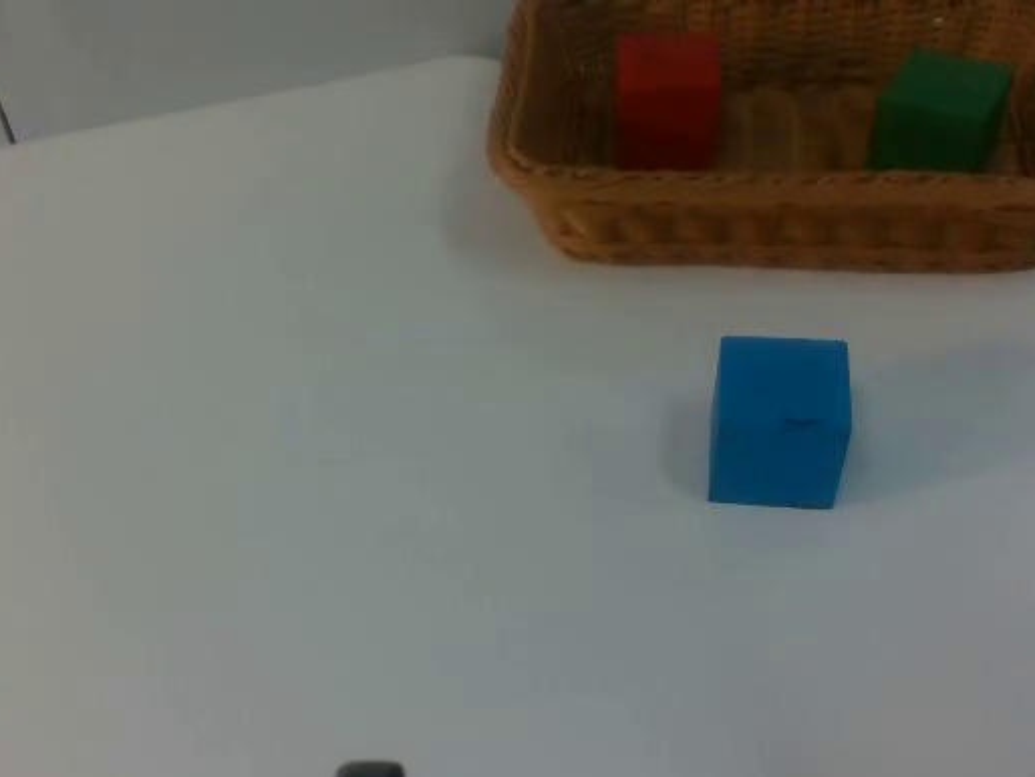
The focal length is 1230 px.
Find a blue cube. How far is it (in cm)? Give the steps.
Pixel: (780, 421)
Opposite edges: (777, 505), (784, 338)
Apparent size = sqrt((784 - 777)**2 + (505 - 338)**2) = 167 px
True size ~ 6.6 cm
Distance = focal length * true size / apparent size = 1230 * 6.6 / 167 = 48.6 cm
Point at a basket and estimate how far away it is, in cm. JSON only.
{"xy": [754, 216], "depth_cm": 55.3}
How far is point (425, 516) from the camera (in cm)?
51.1
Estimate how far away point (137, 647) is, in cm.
47.9
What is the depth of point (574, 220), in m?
0.571
